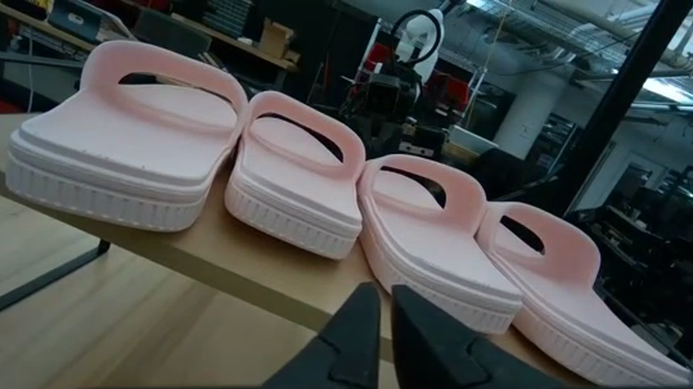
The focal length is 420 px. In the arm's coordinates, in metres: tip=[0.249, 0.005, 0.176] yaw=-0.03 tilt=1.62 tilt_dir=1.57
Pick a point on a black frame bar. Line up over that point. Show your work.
Black frame bar: pixel (3, 302)
Where the gripper would land: below the image
Error right in the image: about -0.195 m
Error up in the image: about 0.159 m
Image right, in the arm's axes = (cos(yaw), sin(yaw)) = (cos(-0.03), sin(-0.03)) = (1.000, -0.030)
Image up, in the arm's axes = (-sin(yaw), cos(yaw)) = (0.030, 1.000)
Move = error right * image right + error up * image up = -0.195 * (1.000, -0.030) + 0.159 * (0.030, 1.000) = (-0.190, 0.165) m
Goal = tip + move = (0.249, 0.005) + (-0.190, 0.165) = (0.059, 0.170) m
Distance to move = sqrt((-0.190)^2 + 0.165^2) = 0.252 m
Already lined up (within 0.02 m)? 0.252 >= 0.02, so no
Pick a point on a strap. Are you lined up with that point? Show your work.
Strap: pixel (466, 200)
Where the gripper would land: below the image
Error right in the image: about 0.083 m
Error up in the image: about 0.227 m
Image right, in the arm's axes = (cos(yaw), sin(yaw)) = (cos(-0.03), sin(-0.03)) = (1.000, -0.030)
Image up, in the arm's axes = (-sin(yaw), cos(yaw)) = (0.030, 1.000)
Move = error right * image right + error up * image up = 0.083 * (1.000, -0.030) + 0.227 * (0.030, 1.000) = (0.090, 0.225) m
Goal = tip + move = (0.249, 0.005) + (0.090, 0.225) = (0.339, 0.230) m
Distance to move = sqrt(0.090^2 + 0.225^2) = 0.242 m
Lined up (within 0.02 m)? 0.242 >= 0.02, so no
